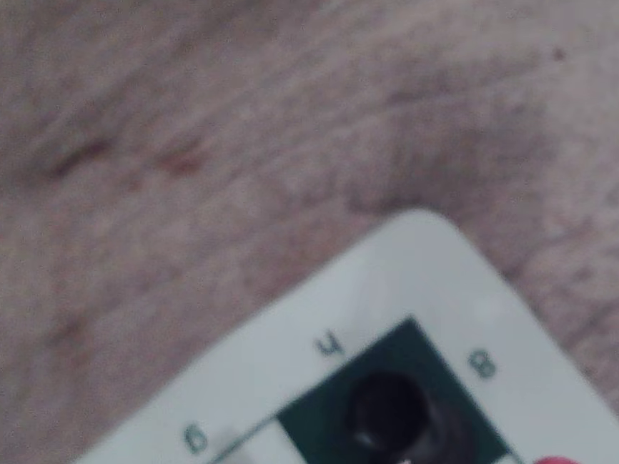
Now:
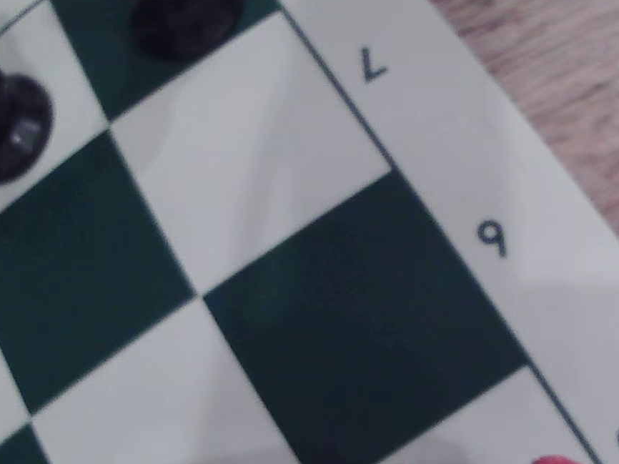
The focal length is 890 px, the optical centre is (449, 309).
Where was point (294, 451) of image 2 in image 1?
out of view
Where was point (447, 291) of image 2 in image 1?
out of view
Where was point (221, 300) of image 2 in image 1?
out of view
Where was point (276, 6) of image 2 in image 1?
[504, 448]
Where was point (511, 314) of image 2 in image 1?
out of view
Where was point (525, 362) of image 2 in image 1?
out of view
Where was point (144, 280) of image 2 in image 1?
out of view
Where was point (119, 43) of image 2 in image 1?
out of view
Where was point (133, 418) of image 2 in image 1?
out of view
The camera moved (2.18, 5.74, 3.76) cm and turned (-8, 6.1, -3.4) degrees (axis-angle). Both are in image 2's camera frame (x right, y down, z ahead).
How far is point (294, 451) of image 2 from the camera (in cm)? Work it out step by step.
Same point in image 1: out of view, so can't triangulate
Depth by eye ≈ 13.1 cm
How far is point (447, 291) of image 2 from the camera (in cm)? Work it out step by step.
Same point in image 1: out of view, so can't triangulate
Depth by eye ≈ 13.5 cm
